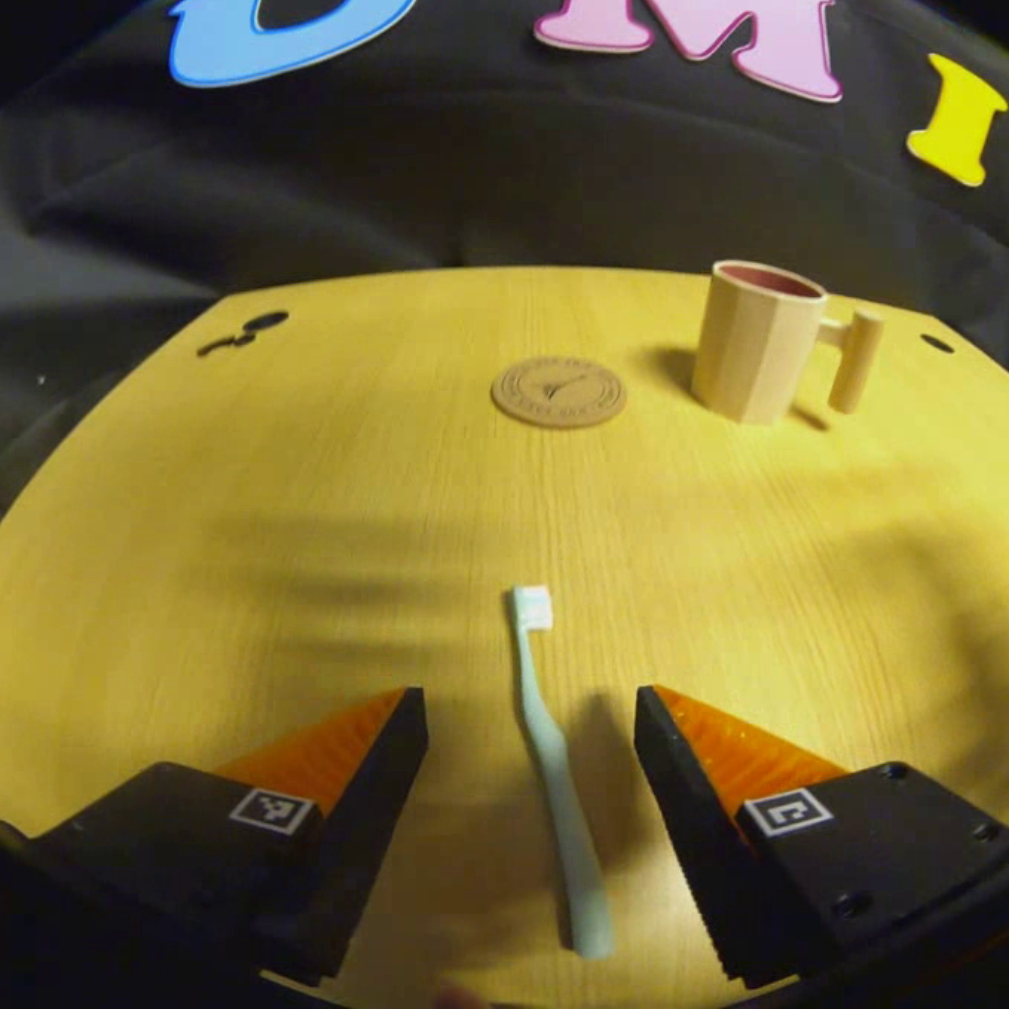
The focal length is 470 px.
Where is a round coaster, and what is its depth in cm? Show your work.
Location: (565, 394)
Edge pixels: (492, 392), (624, 392)
Apparent size = 624 - 492 = 132 px
Actual size ~ 9.0 cm
Distance from the camera = focal length * actual size / apparent size = 470 * 9.0 / 132 = 32.0 cm
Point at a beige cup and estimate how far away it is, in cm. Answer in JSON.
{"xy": [763, 327], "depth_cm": 23.7}
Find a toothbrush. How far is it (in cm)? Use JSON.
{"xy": [531, 610], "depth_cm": 18.3}
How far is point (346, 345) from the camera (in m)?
0.384
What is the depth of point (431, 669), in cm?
16.7
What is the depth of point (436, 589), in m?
0.197
